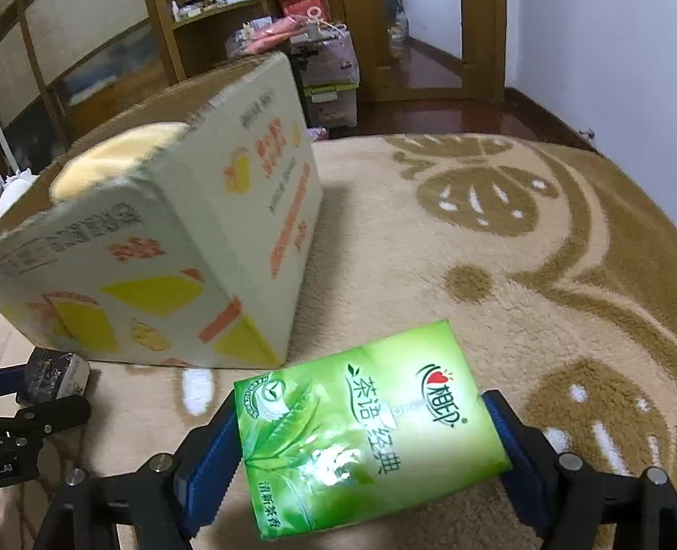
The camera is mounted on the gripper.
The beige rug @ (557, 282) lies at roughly 6.1 inches from the camera.
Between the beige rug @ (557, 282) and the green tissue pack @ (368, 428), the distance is 5.4 inches.
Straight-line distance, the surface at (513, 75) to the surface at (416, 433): 82.8 inches.
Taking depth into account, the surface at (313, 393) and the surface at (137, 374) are 5.4 inches apart.
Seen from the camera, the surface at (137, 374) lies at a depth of 6.6 inches.
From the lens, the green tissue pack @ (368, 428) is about 3.4 inches away.
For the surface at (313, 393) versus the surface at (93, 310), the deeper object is the surface at (93, 310).
